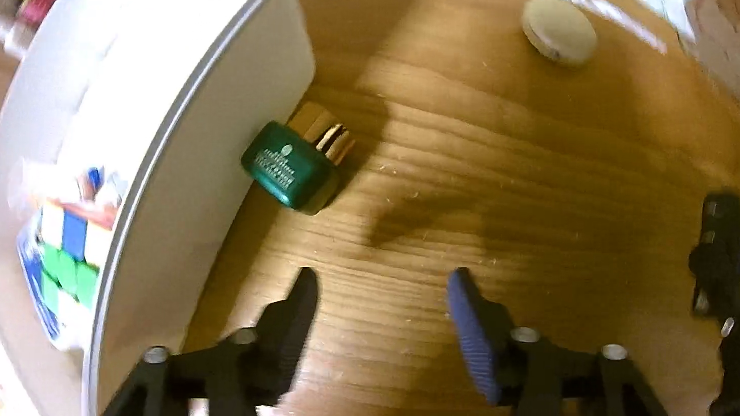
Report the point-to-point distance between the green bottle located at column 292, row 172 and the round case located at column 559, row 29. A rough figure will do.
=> approximately 18 cm
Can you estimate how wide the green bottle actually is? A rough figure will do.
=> approximately 4 cm
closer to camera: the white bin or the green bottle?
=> the white bin
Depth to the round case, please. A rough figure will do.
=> approximately 15 cm
